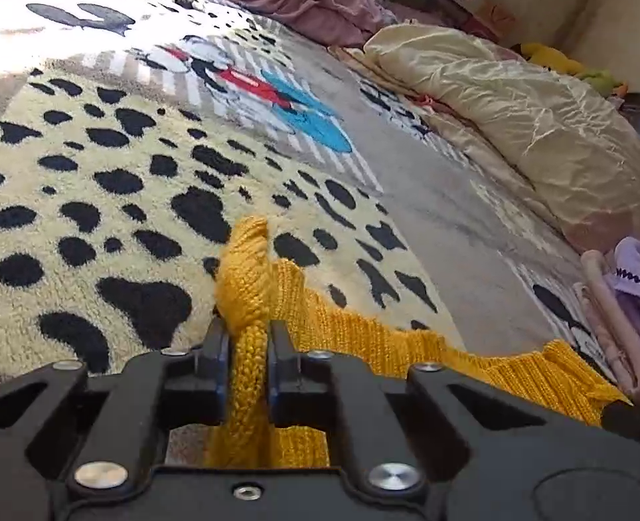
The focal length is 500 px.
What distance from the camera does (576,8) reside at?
1.59 meters

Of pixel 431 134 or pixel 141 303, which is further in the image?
pixel 431 134

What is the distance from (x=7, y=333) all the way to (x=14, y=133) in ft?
0.38

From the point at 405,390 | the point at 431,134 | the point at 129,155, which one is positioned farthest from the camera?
the point at 431,134

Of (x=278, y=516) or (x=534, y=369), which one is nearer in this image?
(x=278, y=516)

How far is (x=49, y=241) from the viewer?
16.7 centimetres

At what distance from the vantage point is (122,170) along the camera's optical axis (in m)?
0.22

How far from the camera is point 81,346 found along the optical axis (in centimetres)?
14.6

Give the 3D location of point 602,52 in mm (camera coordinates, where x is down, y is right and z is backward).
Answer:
(-719, 1074, -1494)

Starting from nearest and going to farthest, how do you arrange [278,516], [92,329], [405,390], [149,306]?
[278,516]
[405,390]
[92,329]
[149,306]

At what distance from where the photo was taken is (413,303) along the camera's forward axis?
10.57 inches

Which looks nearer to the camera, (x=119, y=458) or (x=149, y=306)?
(x=119, y=458)

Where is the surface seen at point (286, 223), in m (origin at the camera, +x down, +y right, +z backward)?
(-0.019, -0.017, -0.257)

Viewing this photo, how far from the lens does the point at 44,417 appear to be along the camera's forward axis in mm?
69

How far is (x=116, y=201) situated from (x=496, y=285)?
10.56 inches

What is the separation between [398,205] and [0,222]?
0.27m

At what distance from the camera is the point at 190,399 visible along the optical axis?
0.321 ft

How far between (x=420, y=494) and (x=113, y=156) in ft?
0.71

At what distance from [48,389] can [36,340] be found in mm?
70

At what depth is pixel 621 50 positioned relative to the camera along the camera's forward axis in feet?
4.63

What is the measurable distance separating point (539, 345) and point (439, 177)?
19.9cm

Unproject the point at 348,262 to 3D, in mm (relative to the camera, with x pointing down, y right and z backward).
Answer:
(1, 15, -261)

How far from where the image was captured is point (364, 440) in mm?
73
